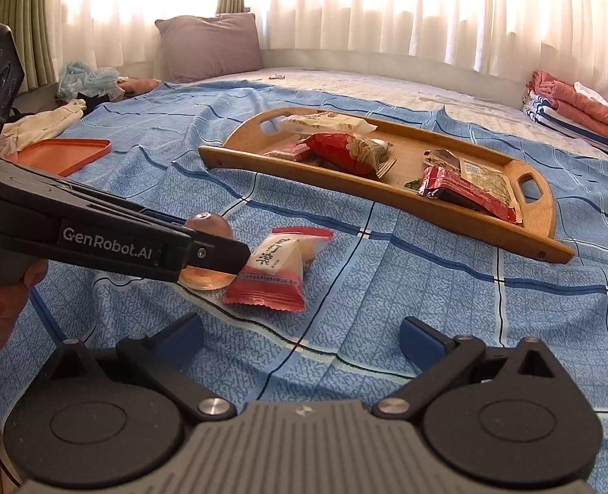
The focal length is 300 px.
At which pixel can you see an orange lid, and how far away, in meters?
(62,153), 0.416 meters

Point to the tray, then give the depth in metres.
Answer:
(391, 196), 0.235 metres

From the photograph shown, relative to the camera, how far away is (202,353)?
139 millimetres

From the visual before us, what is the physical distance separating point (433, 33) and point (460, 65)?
20.8cm

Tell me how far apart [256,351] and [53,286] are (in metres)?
0.152

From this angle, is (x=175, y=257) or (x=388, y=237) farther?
(x=388, y=237)

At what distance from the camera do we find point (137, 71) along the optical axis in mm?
1113

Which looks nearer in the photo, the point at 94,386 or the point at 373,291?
the point at 94,386

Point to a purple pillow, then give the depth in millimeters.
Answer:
[210, 46], 1264 millimeters

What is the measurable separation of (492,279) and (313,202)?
0.489 ft

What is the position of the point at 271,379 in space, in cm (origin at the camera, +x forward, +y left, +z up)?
(12.9, 1.5, -5.9)

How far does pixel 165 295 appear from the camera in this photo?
166mm

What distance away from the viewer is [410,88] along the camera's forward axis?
110.6cm

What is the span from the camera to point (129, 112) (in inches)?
25.85

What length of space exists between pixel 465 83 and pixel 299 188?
1.515 m

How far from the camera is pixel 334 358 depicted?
139 mm

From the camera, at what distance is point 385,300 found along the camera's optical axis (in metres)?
0.172

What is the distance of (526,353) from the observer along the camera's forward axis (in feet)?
0.224

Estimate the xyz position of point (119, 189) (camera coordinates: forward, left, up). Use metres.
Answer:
(0.260, 0.182, 0.057)

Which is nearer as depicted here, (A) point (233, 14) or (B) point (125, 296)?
(B) point (125, 296)
